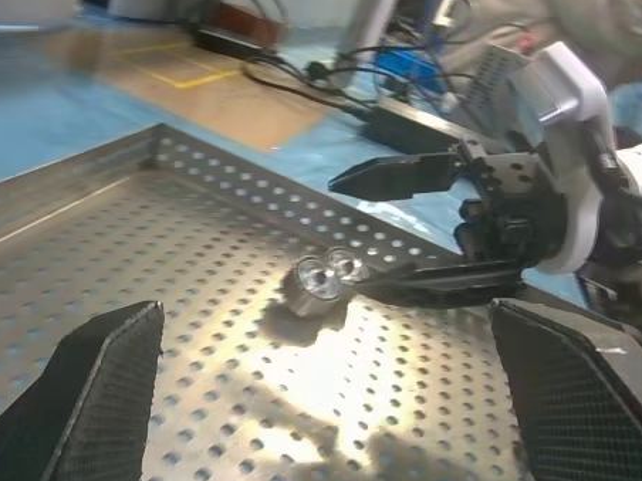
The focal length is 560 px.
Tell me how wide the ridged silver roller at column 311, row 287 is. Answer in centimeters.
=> 3.6 cm
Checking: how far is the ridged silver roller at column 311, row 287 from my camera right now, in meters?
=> 0.341 m
